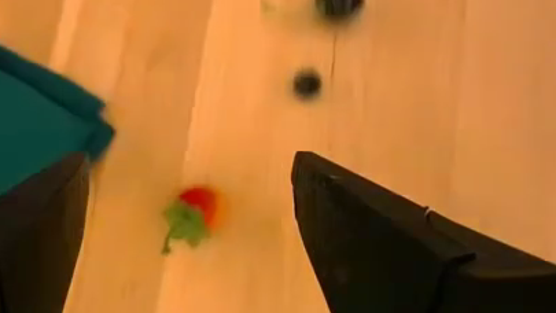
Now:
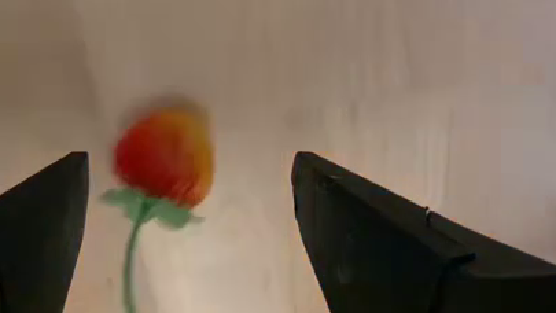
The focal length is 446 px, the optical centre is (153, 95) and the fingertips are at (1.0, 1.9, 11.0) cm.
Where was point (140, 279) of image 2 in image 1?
[166, 283]
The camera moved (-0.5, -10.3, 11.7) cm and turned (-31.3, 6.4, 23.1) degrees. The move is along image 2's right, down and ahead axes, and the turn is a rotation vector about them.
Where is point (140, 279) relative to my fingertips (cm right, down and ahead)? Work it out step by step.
Match in image 1: (166, 283)
Lens distortion: small
With the camera's turn undone = (166, 283) rotated by (31.3, -6.4, -23.1) degrees = (137, 26)
Parallax in y = 26 − 279 = -253 px
Pixels from centre = 26 − 95 = -69 px
Depth = (focal length × move down − pixels from centre × move ahead) / parallax = (446 × (-10.3) − (-69) × 11.7) / (-253) = (-4593.8 − (-807.3)) / (-253) = -3786.5 / (-253) = 15.0 cm
Right of the camera = (x − centre x) × depth / focal length = (140 − 153) × 15.0 / 446 = -0.4 cm
Down from the camera = (y − centre y) × depth / focal length = (279 − 95) × 15.0 / 446 = 6.2 cm
Offset = (right, down, depth) − fingertips = (-0.4, 6.2, 15.0) − (1.0, 1.9, 11.0) = (-1.4, 4.3, 4.0) cm
Between the fingers? no
